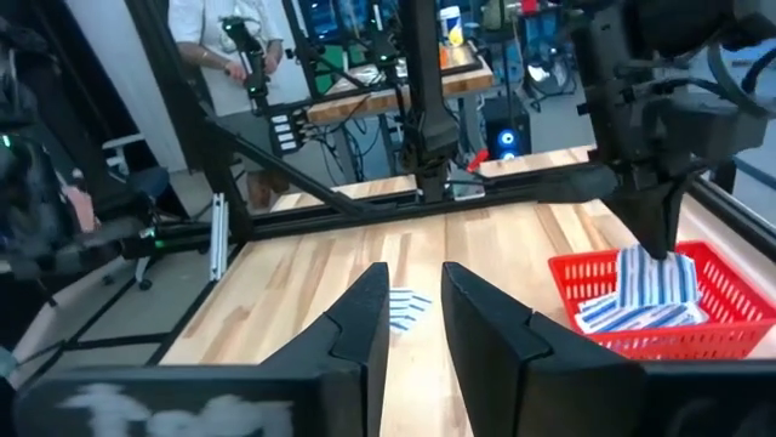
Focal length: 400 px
Going 300 mm along the direction the fingers point: short of the red basket @ <723, 339> still? No.
need to line the fingers up with the red basket @ <723, 339>, which way, left or right? Reply in plain English. It's right for the red basket @ <723, 339>.
From the jaws, how far left or right is the blue-striped packet @ <656, 283>? Use millimetres. Reply in plain English. Approximately 240 mm right.
